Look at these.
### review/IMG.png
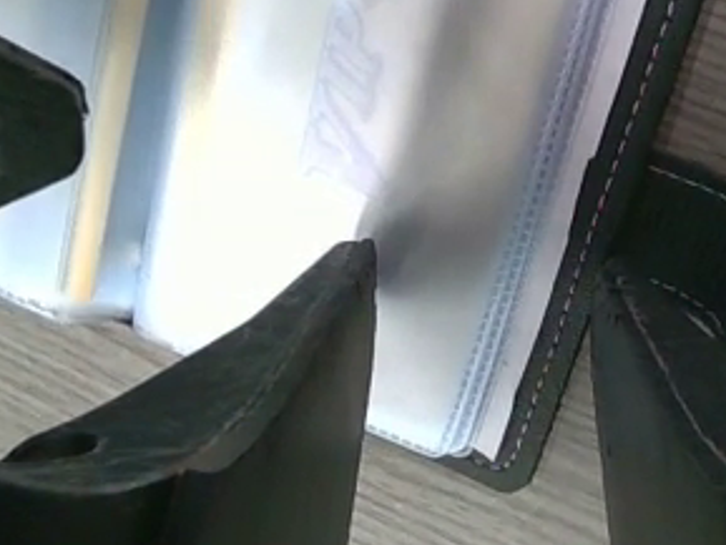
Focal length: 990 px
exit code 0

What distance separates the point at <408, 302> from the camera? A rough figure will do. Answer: About 0.15 metres.
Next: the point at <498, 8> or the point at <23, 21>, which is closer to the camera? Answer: the point at <498, 8>
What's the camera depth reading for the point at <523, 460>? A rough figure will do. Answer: That's 0.16 metres.
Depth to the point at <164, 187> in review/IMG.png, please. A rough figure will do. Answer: The camera is 0.17 metres from the point at <164, 187> in review/IMG.png.
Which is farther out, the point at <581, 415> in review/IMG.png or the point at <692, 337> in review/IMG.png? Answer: The point at <581, 415> in review/IMG.png is the farther one.
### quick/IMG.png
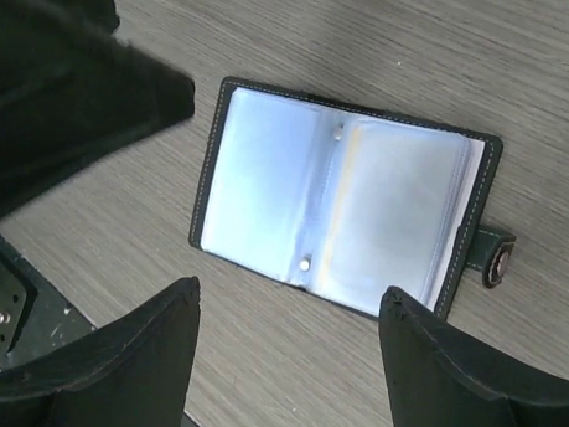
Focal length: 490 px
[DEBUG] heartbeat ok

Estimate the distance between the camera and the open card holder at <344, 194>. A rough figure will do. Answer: The camera is 0.25 metres from the open card holder at <344, 194>.
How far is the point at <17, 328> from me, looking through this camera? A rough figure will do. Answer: Estimated at 0.39 metres.
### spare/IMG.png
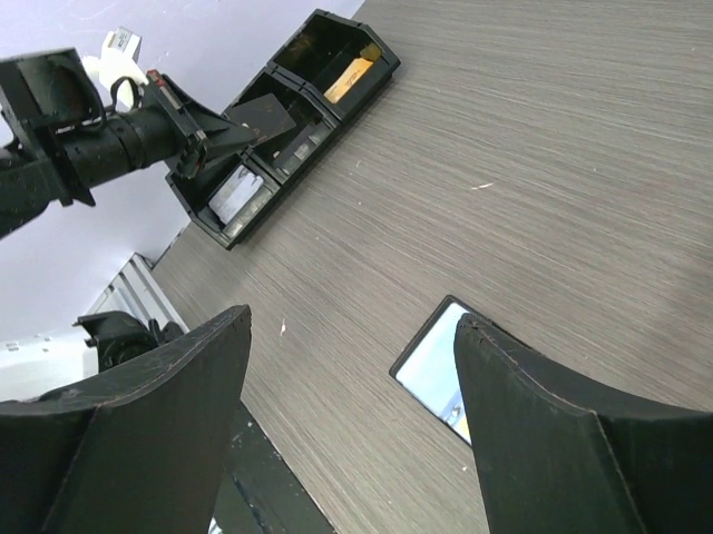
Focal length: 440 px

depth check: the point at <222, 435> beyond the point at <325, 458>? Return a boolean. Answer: False
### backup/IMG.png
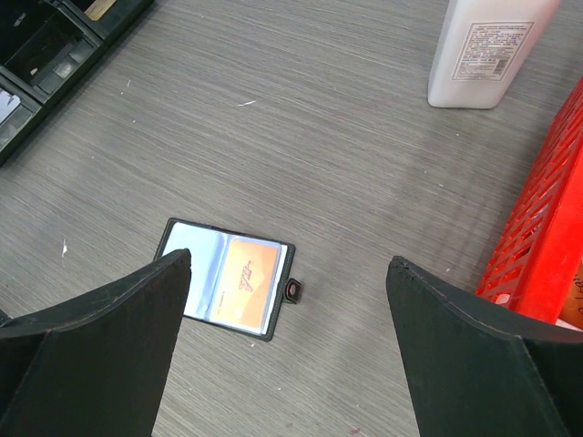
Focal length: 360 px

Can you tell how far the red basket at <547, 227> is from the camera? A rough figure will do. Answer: Estimated at 0.15 metres.
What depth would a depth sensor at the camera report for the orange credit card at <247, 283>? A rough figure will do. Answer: It's about 0.38 metres away.
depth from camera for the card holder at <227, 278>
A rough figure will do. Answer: It's roughly 0.38 metres from the lens.
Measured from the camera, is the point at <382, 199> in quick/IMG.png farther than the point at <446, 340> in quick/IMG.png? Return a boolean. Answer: True
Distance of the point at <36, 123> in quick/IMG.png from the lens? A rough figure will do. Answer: Depth: 0.11 metres.
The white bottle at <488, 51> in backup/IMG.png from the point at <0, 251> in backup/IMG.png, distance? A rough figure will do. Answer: The distance is about 0.60 metres.
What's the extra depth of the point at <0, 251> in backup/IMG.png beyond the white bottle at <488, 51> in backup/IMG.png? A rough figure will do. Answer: It's 0.14 metres deeper.
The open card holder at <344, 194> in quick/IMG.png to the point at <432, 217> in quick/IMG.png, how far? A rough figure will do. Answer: It comes to 0.05 metres.
